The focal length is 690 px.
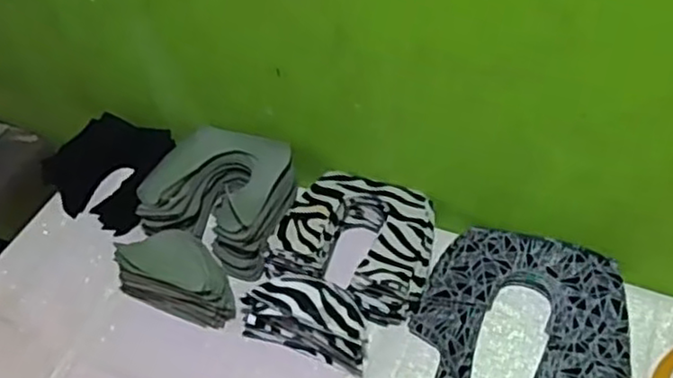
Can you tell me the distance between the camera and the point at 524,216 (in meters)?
0.713

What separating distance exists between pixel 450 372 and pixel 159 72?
482 mm

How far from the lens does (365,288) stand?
0.682m

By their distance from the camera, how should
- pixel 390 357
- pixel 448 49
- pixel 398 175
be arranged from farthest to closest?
pixel 398 175, pixel 390 357, pixel 448 49

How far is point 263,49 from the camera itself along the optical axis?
0.701 m

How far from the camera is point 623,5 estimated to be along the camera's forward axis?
504 millimetres

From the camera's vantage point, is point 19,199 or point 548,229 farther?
point 19,199

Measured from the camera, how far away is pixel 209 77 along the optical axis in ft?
2.584

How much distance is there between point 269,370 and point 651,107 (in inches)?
16.41

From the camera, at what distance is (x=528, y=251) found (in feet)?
2.313

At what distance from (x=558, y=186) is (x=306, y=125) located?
27.2 cm

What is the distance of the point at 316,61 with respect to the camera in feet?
2.240

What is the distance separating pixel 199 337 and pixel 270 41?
0.307 meters

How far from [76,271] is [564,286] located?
52.3cm

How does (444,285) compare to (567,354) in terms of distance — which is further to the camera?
(444,285)

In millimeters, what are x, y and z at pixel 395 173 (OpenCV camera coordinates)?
(64, -17, 755)

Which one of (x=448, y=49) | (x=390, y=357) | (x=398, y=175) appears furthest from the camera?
(x=398, y=175)

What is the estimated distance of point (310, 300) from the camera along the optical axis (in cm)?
64.6

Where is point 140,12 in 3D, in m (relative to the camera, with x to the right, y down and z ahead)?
(-0.214, -0.193, 0.755)

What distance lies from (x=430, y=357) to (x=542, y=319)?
0.410 feet

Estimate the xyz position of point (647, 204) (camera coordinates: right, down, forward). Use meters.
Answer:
(0.284, 0.014, 0.631)

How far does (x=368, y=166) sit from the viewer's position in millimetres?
764

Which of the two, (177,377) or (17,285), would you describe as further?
(17,285)
